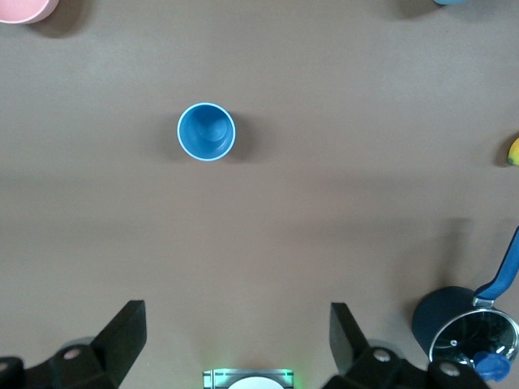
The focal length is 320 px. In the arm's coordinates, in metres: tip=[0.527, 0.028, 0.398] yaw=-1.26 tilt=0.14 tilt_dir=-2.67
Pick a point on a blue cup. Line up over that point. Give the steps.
Blue cup: pixel (206, 131)
Going straight down, the gripper lands at: (247, 171)
Offset right in the image ≈ -0.068 m
Offset up in the image ≈ 0.070 m
Image right, in the arm's axes = (cos(yaw), sin(yaw)) = (cos(-1.26), sin(-1.26)) = (0.306, -0.952)
Image up, in the arm's axes = (-sin(yaw), cos(yaw)) = (0.952, 0.306)
Move = offset right * image right + offset up * image up = -0.068 * (0.306, -0.952) + 0.070 * (0.952, 0.306) = (0.046, 0.086) m
Goal = tip + move = (0.527, 0.028) + (0.046, 0.086) = (0.573, 0.114) m
Distance to move = sqrt(0.046^2 + 0.086^2) = 0.098 m
Lined up before the move (within 0.02 m)? 0.098 >= 0.02, so no
